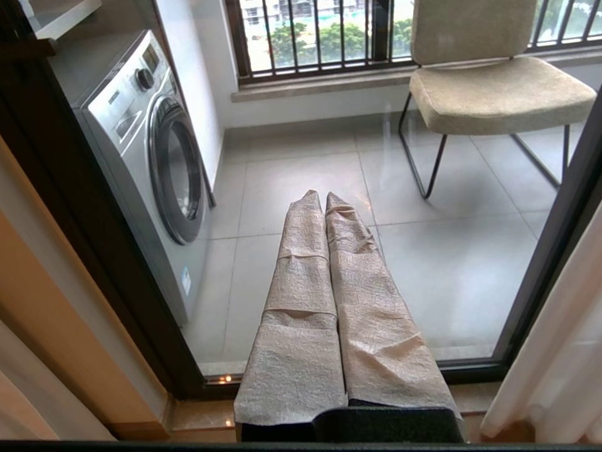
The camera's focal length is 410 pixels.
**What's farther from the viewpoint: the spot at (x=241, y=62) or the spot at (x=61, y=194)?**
spot at (x=241, y=62)

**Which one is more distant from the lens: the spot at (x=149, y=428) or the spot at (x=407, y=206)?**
spot at (x=407, y=206)

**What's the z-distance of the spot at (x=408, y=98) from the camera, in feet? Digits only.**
6.0

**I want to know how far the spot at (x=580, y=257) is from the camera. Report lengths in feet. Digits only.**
2.2

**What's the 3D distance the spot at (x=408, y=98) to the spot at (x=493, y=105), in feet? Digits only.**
1.8

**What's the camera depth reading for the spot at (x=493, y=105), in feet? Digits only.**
4.4

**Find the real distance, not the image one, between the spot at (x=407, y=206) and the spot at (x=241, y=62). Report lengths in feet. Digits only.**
3.3

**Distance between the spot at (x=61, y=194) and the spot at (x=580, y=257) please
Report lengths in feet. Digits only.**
2.8

